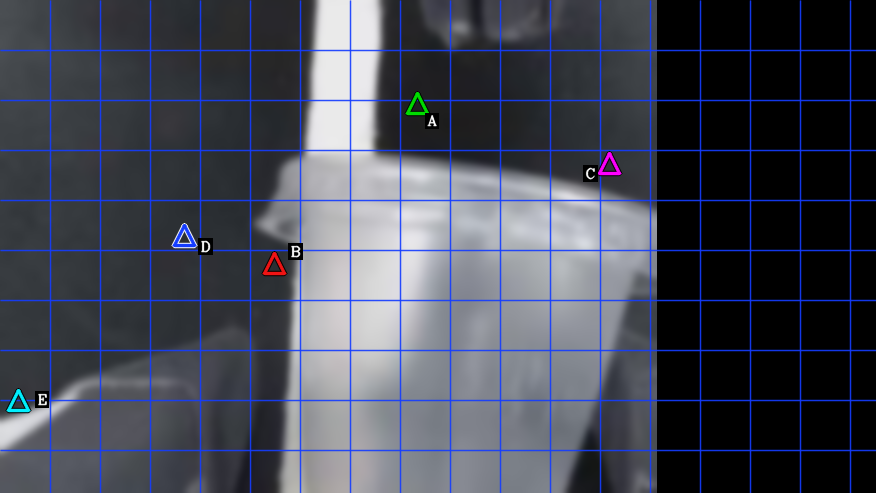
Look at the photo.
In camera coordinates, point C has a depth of 17 centimetres.
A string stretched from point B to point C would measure 4 centimetres.
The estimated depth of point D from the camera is 16 centimetres.
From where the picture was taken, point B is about 16 centimetres away.
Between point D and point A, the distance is 3 centimetres.
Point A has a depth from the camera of 17 centimetres.
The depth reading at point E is 16 centimetres.
